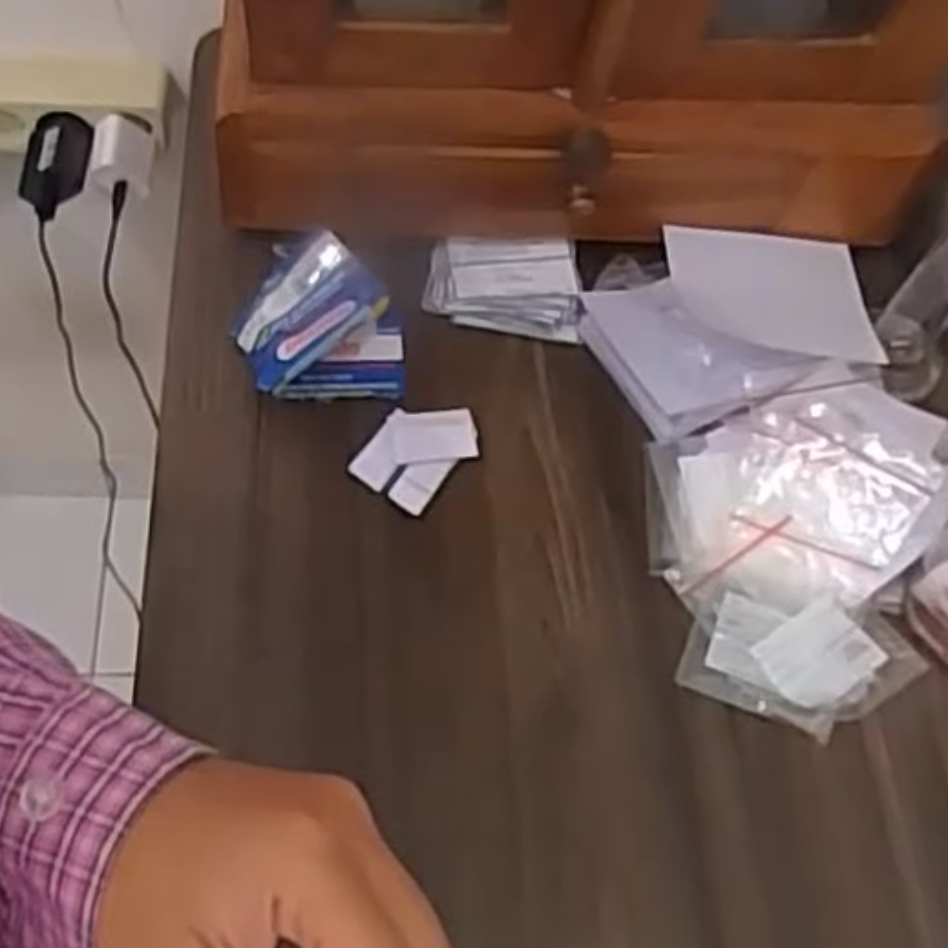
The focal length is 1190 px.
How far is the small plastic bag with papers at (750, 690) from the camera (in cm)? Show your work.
Endpoints: (695, 617), (898, 692)
Real size ~ 10.1 cm
Apparent size = sqrt((898 - 695)**2 + (692 - 617)**2) = 216 px
Depth = focal length * real size / apparent size = 1190 * 10.1 / 216 = 55.6 cm
